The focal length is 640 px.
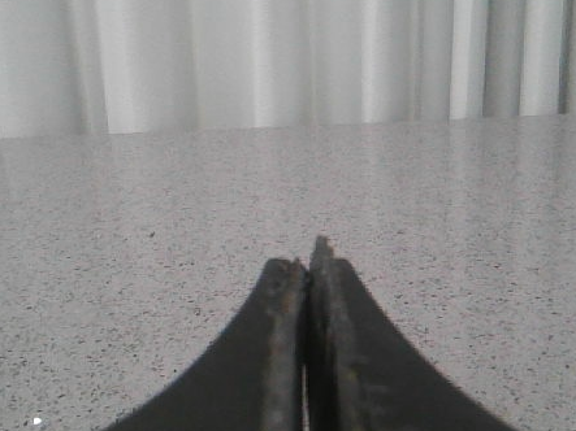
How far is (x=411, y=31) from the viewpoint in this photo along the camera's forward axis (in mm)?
732

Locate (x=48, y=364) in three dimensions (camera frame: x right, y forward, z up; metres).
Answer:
(-0.114, 0.318, -0.070)

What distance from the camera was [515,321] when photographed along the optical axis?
0.328m

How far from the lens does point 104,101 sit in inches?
29.91

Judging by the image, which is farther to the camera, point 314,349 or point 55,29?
point 55,29

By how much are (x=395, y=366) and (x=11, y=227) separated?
0.461 meters

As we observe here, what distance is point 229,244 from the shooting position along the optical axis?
43.7 centimetres

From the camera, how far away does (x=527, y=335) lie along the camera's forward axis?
1.039 feet

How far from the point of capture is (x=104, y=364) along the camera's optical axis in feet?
1.029

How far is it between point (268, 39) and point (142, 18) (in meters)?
0.144

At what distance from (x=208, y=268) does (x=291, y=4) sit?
1.376 feet

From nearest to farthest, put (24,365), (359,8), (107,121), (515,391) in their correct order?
(515,391), (24,365), (359,8), (107,121)

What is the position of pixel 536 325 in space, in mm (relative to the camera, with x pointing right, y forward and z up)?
(125, 325, -55)

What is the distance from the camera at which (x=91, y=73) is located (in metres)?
0.748

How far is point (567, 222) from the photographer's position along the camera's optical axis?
1.457ft

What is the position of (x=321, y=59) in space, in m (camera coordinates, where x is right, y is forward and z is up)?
(0.040, 0.745, 0.186)

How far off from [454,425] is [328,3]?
0.705 meters

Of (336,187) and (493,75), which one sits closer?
(336,187)

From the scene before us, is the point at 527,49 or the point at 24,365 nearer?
the point at 24,365

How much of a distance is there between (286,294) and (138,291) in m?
0.292

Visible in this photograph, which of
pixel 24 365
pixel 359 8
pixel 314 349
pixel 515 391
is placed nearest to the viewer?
pixel 314 349

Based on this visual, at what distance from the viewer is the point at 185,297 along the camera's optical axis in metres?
0.371

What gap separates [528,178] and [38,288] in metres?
0.389
